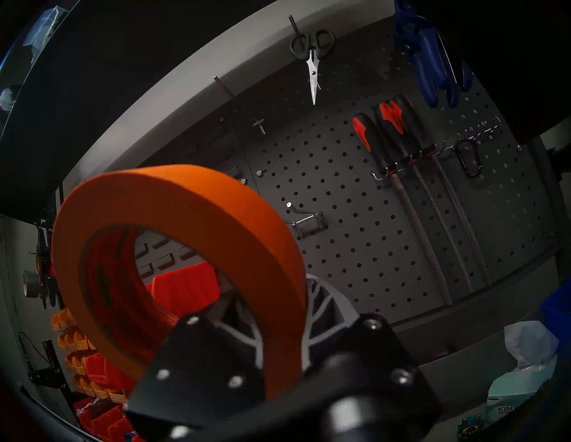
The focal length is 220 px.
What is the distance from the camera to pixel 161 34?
385 millimetres

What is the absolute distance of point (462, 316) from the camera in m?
0.29

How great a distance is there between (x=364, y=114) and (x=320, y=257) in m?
0.24

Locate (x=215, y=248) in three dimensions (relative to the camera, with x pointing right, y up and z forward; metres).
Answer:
(-0.023, -0.010, 0.074)

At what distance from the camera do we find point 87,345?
0.46 m

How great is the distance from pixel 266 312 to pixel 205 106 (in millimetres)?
661

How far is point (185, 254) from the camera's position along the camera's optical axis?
0.45 meters

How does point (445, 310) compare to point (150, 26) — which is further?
point (150, 26)

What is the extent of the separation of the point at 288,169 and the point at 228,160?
0.424 ft

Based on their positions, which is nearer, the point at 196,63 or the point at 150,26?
the point at 150,26

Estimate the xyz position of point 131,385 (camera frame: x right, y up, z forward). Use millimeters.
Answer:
(-296, -328, 348)

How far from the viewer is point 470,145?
0.29 m

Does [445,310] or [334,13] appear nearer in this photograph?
[445,310]

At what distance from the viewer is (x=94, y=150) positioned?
79.0 centimetres

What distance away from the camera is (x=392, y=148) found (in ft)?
1.00

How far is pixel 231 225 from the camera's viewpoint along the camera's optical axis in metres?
0.07

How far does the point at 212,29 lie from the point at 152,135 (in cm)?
38.6
